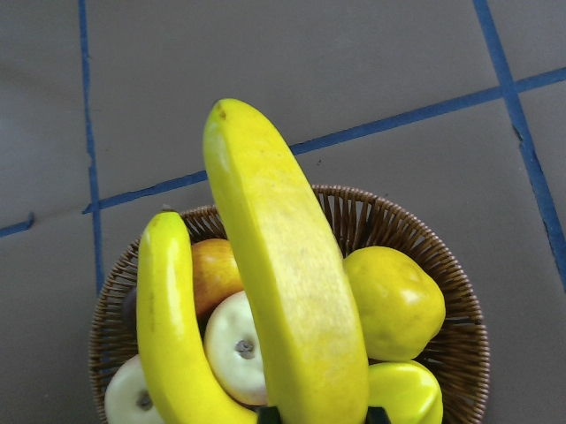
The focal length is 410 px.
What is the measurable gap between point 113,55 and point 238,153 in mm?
393

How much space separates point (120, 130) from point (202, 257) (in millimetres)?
202

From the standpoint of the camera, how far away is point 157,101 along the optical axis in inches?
16.74

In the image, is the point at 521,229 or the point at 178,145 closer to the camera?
the point at 521,229

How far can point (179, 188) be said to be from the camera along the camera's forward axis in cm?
40.0

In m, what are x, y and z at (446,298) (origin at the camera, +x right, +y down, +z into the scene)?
(0.111, 0.060, 0.279)

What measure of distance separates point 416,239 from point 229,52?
26.0 centimetres

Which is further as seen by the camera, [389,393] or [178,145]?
[178,145]

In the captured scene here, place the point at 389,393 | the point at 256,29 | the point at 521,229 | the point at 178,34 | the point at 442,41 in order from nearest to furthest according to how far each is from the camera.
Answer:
1. the point at 389,393
2. the point at 521,229
3. the point at 442,41
4. the point at 256,29
5. the point at 178,34

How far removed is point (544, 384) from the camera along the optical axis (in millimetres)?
283

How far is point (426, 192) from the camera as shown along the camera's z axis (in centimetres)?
32.8

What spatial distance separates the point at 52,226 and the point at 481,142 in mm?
429

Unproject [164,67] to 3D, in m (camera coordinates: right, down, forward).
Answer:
(-0.126, -0.151, 0.430)

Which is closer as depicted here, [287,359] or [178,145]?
[287,359]

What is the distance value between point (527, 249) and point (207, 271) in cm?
23.9

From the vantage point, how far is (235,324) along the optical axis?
27.9 centimetres

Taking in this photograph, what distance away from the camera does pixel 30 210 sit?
456 mm

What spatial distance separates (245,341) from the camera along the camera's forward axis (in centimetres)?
27.4

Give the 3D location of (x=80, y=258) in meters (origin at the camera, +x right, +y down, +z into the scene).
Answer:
(-0.212, 0.050, 0.424)

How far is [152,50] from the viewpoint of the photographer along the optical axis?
0.44m

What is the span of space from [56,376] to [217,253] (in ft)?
0.79

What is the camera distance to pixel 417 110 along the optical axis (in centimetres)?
34.0

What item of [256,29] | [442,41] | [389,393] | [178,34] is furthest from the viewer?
[178,34]
